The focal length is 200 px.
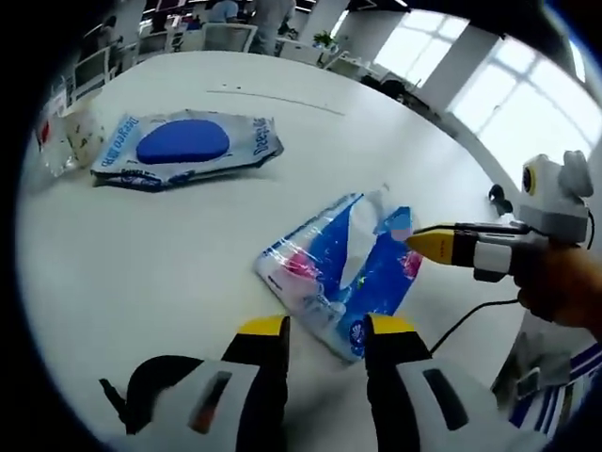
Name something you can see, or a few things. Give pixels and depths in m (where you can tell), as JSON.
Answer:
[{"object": "blue wipes packet", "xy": [183, 148], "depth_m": 0.153}, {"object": "white counter", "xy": [141, 254]}]

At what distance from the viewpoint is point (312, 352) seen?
11.8 cm

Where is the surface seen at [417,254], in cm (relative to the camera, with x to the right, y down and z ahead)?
(10.1, 2.3, 19.0)

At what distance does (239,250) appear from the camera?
0.138 m

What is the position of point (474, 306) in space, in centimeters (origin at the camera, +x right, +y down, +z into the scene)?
(22.8, 10.9, 21.5)

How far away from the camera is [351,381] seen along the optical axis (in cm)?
11.4

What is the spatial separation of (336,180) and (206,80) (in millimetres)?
376

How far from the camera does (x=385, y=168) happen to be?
0.300m

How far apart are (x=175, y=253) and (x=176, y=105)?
260 millimetres

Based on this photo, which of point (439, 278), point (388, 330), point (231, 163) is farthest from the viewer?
point (439, 278)

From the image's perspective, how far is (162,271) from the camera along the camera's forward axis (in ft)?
0.343

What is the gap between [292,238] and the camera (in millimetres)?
154

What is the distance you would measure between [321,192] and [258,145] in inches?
3.28

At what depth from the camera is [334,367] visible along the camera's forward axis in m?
0.117

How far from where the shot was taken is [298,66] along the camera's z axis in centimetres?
58.1

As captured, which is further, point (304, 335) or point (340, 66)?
point (340, 66)

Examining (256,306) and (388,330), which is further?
(256,306)

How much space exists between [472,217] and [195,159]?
1.808 feet
